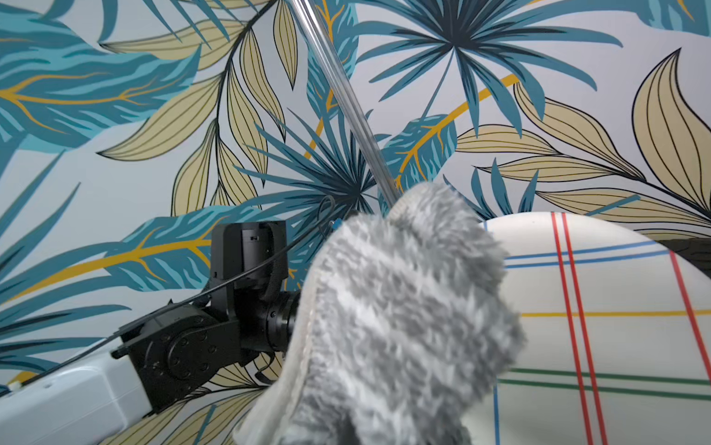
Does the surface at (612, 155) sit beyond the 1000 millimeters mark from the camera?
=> no
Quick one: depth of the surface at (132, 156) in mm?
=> approx. 525 millimeters
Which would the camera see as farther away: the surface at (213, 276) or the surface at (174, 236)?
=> the surface at (174, 236)
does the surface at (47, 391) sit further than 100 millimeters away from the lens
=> yes
